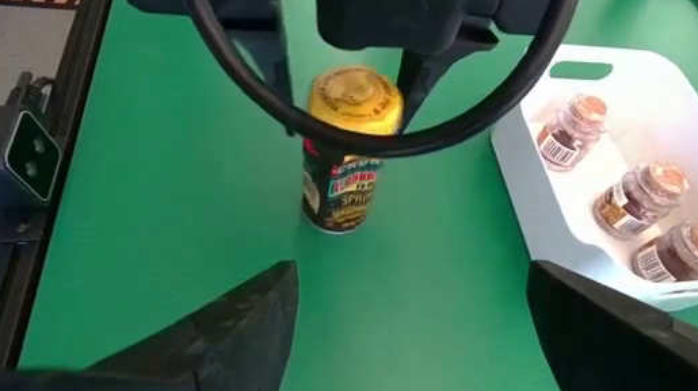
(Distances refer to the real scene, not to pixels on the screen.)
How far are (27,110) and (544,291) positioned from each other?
295 mm

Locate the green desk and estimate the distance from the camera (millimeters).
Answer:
(189, 210), 304 millimeters

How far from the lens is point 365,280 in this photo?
0.291 meters

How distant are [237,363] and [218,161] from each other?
0.274 metres

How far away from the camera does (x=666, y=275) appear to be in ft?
0.958

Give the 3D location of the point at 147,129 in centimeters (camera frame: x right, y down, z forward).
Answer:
(-15.0, -4.9, 33.8)

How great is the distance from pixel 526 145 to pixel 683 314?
171 millimetres

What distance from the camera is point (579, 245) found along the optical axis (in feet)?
0.840

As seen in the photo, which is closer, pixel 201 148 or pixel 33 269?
pixel 33 269

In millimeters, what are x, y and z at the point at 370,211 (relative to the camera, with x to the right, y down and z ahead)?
(16, 12, 322)

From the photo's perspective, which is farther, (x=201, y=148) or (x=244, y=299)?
(x=201, y=148)

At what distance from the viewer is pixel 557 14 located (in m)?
0.120

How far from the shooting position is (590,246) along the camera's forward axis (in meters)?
0.247

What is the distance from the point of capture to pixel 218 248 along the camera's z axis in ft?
0.956

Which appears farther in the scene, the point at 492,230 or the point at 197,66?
the point at 197,66

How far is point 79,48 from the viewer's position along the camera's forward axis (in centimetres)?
37.4

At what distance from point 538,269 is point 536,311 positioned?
0.011m

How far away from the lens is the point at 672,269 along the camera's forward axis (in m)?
0.287

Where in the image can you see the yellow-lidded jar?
(346, 157)
